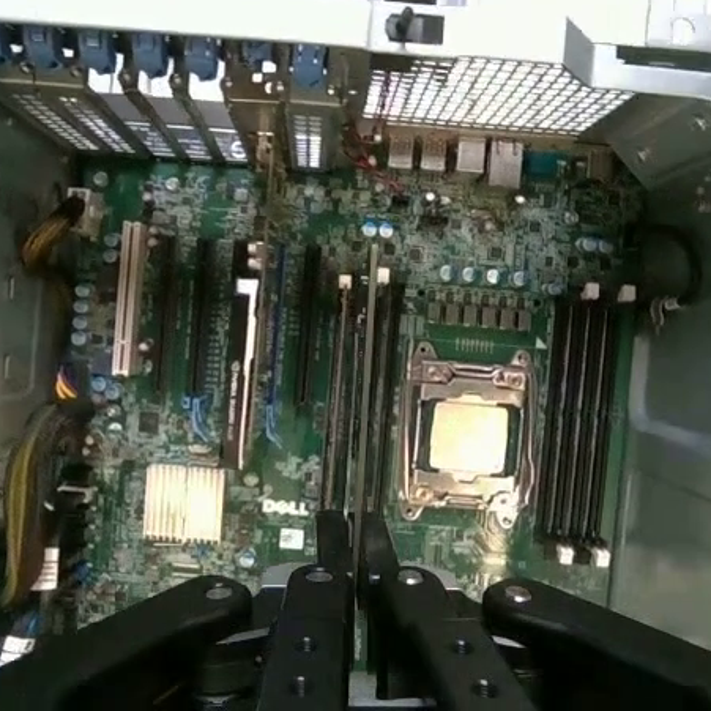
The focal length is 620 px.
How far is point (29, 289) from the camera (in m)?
0.32
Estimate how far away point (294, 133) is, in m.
0.28
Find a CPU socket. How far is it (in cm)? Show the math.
Position in the image: (467, 412)
Edge pixels: (461, 506), (473, 364)
Size in pixels = √((473 − 461)² + (506 − 364)²) = 143 px
True size ≈ 8.1 cm
Depth = focal length × true size ÷ size in pixels = 620 × 8.1 ÷ 143 = 35.1 cm
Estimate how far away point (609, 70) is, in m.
0.22
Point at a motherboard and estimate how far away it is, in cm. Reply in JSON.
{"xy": [253, 355], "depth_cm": 28.6}
